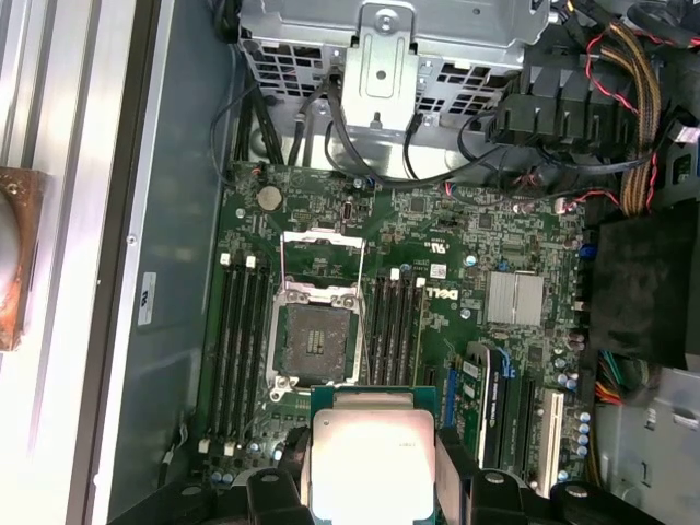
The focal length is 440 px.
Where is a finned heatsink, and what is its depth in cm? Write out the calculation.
Location: (514, 299)
Edges: (488, 296), (543, 299)
Apparent size = sqrt((543 - 488)^2 + (299 - 296)^2) = 55 px
Real size ≈ 4.4 cm
Depth = focal length * real size / apparent size = 440 * 4.4 / 55 = 35.2 cm
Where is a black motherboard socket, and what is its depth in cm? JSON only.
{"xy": [315, 334], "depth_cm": 35.5}
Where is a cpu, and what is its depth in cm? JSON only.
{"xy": [372, 453], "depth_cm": 14.7}
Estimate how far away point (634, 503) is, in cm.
31.0
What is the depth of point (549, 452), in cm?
34.0
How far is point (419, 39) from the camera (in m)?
0.29
